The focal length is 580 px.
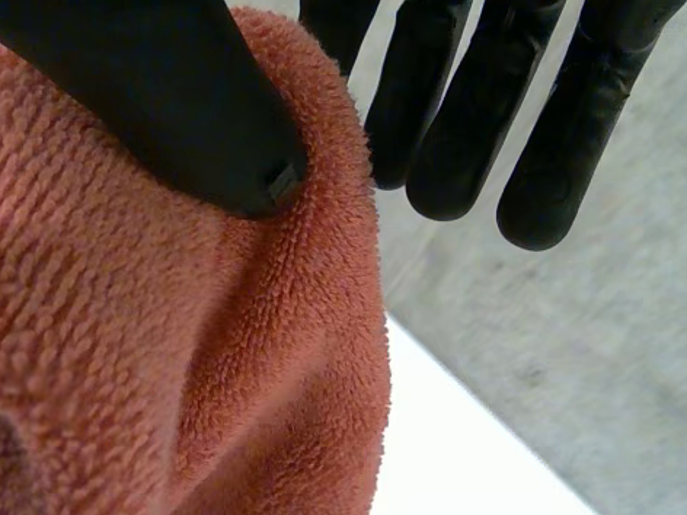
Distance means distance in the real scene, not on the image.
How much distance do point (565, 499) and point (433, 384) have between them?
0.627 feet

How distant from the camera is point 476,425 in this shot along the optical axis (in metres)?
0.670

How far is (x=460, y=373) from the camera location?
735 millimetres

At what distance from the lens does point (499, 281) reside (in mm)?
697

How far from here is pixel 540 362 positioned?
2.225 feet

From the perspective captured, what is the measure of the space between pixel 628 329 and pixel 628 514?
0.208m

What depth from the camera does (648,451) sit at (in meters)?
0.621

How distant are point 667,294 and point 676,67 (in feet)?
0.779

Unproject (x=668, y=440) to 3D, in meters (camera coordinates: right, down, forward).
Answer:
(0.349, 0.196, 0.609)

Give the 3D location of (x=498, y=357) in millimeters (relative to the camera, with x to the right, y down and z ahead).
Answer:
(191, 122, 706)

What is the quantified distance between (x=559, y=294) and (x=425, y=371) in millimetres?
185

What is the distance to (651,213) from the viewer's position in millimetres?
598

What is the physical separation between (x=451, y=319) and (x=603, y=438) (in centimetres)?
21.9

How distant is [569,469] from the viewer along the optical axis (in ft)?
2.197

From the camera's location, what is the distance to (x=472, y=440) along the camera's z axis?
2.106 ft

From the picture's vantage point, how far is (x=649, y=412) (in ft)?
2.027

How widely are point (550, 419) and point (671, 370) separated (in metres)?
0.147

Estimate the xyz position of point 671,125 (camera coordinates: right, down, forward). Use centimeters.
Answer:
(34.2, -13.7, 58.0)
